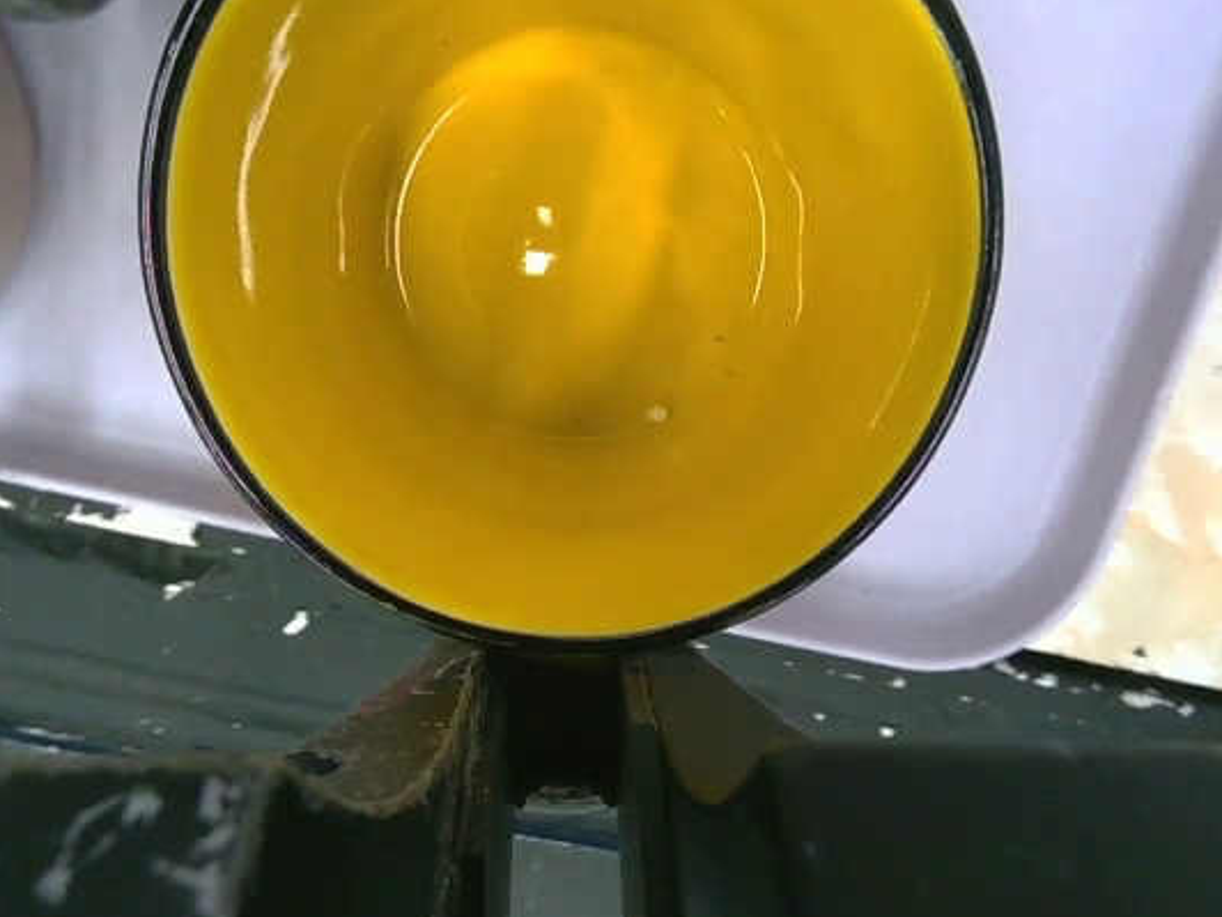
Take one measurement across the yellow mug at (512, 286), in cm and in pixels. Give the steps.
Real span ≈ 9.0 cm
Edge pixels: (148, 286), (993, 286)
Span in pixels = 993 - 148 = 845 px
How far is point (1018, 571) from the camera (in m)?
0.19
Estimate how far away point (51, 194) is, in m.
0.17
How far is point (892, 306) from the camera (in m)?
0.11
